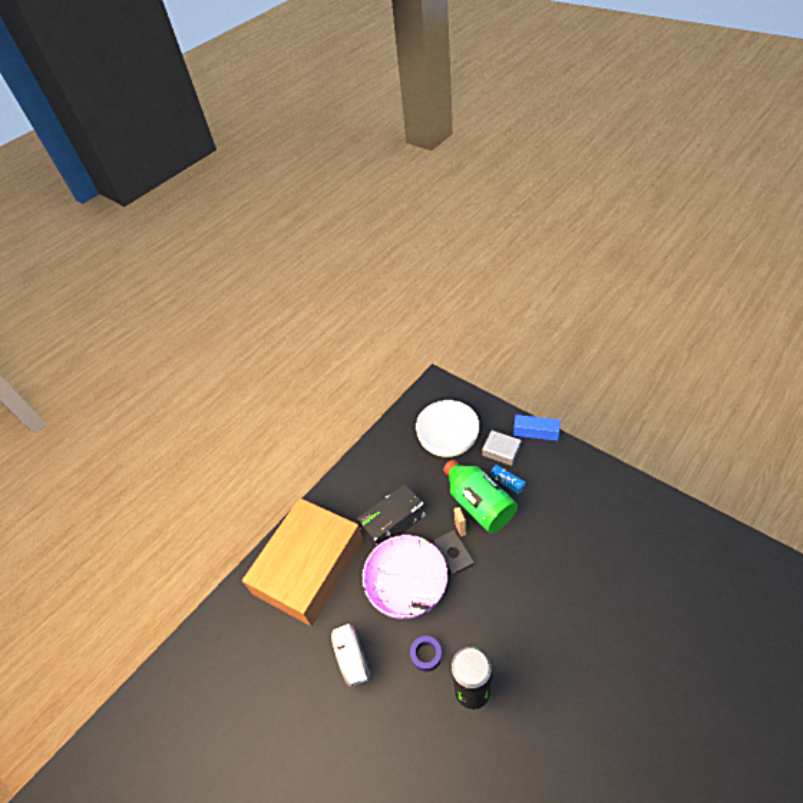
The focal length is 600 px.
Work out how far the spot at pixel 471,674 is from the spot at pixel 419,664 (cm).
14.6
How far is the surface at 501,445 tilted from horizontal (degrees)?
1
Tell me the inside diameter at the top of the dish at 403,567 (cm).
13.6
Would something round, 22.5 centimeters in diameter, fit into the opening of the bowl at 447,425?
No
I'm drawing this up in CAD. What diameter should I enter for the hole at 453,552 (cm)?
2.1
